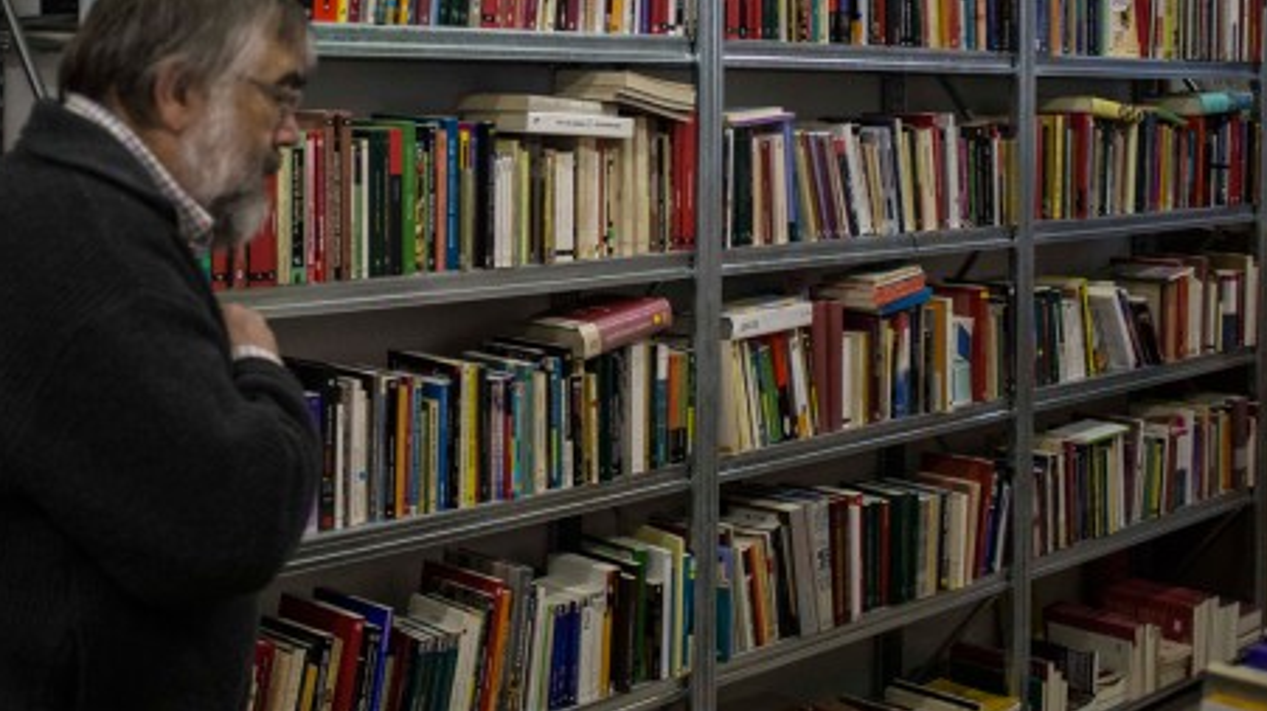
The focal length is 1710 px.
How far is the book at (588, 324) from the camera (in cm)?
311.7
